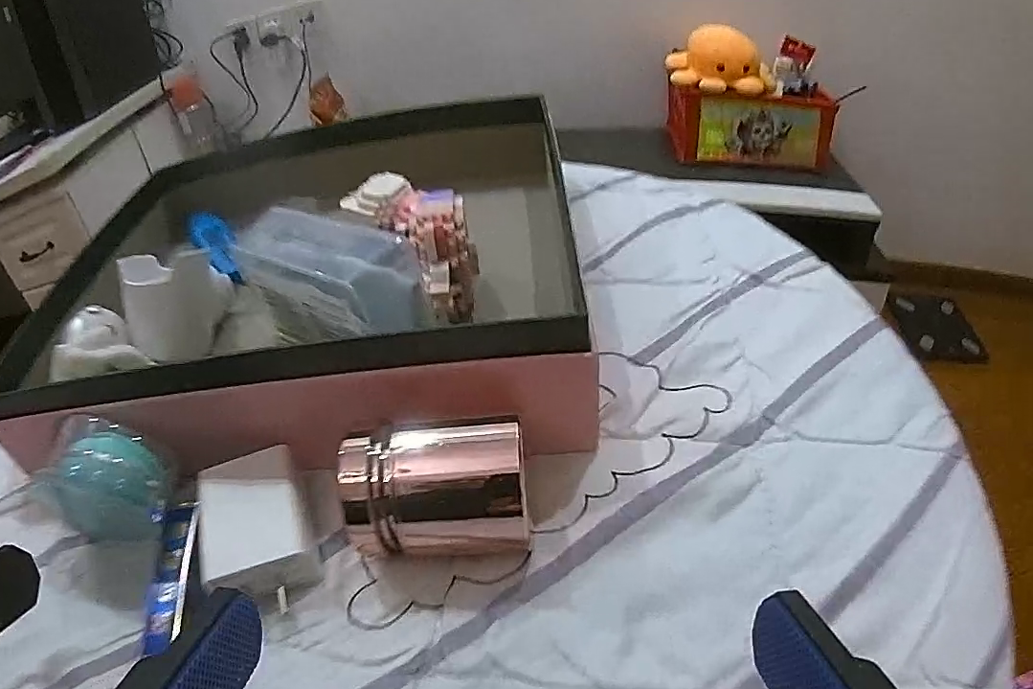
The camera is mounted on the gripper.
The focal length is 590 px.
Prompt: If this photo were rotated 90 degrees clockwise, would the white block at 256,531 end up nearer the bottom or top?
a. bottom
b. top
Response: b.

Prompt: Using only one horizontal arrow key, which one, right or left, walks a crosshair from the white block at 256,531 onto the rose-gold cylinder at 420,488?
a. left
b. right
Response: b.

